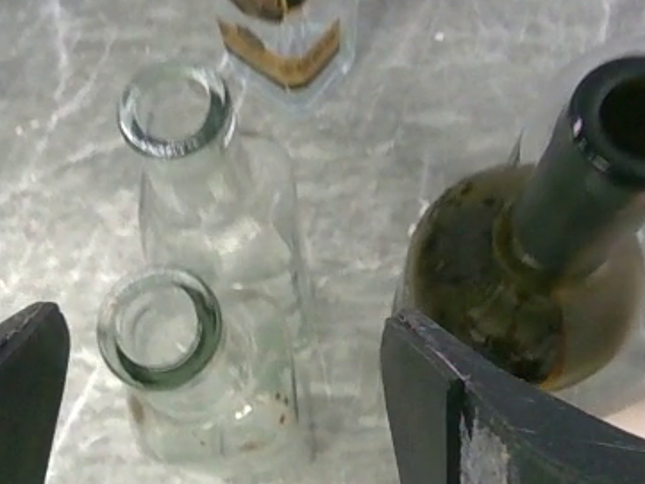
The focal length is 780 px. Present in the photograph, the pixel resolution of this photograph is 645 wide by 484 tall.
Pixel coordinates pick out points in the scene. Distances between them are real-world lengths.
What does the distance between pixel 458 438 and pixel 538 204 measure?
0.102 metres

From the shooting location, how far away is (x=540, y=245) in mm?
201

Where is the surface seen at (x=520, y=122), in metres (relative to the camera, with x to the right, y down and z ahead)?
(0.117, -0.072, 0.476)

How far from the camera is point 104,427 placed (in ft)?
1.387

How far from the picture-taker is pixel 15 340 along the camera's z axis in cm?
11.8

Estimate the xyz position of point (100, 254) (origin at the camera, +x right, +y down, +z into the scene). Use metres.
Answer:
(-0.133, 0.007, 0.454)

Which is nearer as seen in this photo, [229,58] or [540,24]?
[229,58]

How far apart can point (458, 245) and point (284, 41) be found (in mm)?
190

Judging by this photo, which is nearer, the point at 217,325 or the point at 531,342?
the point at 217,325

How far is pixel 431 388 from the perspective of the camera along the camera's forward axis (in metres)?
0.110

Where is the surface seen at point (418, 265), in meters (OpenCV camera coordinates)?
(0.031, 0.008, 0.260)

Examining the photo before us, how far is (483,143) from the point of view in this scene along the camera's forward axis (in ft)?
1.551

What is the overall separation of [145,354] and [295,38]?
252 millimetres

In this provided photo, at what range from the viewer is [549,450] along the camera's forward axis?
3.14 inches

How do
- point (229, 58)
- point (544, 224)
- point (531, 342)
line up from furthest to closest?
point (229, 58)
point (531, 342)
point (544, 224)

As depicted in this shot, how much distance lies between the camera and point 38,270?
17.79 inches

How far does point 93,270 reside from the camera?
17.76 inches

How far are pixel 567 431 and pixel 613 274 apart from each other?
0.150 metres

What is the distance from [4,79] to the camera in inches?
19.40

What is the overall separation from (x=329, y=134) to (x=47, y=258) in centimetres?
18.7

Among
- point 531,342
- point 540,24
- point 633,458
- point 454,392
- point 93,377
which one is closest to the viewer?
point 633,458

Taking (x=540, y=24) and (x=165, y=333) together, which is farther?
(x=540, y=24)
